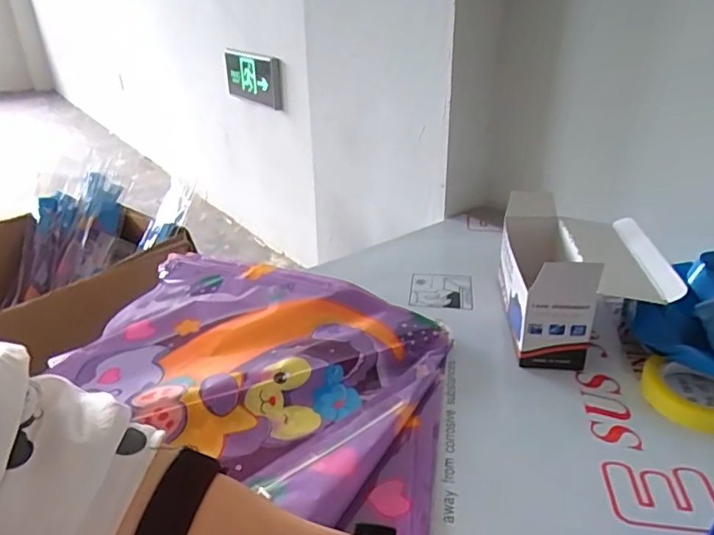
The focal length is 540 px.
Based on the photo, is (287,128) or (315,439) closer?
(315,439)

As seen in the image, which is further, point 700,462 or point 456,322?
point 456,322

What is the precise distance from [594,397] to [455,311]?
216 mm

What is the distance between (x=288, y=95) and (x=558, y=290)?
3.994ft

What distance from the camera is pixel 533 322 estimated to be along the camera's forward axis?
2.026 feet

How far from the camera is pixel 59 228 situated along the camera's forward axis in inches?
51.96

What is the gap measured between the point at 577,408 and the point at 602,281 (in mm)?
144

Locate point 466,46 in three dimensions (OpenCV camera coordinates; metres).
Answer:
(0.187, -0.377, 0.925)

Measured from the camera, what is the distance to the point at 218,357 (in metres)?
0.667

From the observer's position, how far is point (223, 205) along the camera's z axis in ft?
6.961

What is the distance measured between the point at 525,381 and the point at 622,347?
0.493 feet

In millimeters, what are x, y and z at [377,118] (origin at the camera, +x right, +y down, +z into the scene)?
(52, -374, 1361)

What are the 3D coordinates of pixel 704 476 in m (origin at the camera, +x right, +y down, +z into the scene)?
(0.321, 0.193, 0.500)

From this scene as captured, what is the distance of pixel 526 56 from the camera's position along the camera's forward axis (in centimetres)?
81.3

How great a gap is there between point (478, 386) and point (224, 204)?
1652 millimetres

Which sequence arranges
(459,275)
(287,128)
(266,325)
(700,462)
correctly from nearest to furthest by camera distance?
1. (700,462)
2. (266,325)
3. (459,275)
4. (287,128)

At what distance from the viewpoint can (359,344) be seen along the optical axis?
25.71 inches

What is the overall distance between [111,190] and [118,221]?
97mm

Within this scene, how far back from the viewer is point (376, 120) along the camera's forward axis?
1.371 m

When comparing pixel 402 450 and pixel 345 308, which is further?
pixel 345 308

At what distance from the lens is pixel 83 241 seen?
128.4 centimetres

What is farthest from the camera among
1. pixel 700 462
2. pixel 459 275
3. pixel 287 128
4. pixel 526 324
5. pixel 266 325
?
pixel 287 128

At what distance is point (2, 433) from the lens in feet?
0.700
